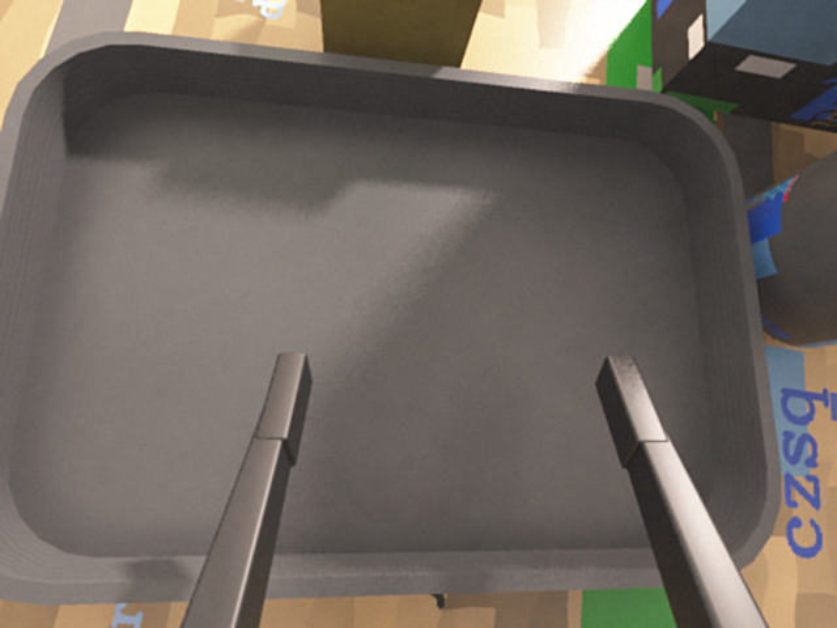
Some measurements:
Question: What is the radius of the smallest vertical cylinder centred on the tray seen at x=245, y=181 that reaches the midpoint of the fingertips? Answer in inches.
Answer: 1

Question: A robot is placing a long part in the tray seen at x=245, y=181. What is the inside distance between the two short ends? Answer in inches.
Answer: 9

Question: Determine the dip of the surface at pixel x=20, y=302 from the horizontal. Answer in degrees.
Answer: 90

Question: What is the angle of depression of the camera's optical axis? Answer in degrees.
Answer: 75

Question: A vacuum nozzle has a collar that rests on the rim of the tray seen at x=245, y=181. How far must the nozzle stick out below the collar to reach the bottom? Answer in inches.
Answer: 1

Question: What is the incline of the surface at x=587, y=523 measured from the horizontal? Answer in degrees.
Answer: 0

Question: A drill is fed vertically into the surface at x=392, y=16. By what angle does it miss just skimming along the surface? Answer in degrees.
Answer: 0

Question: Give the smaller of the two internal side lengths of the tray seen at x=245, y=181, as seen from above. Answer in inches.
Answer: 6

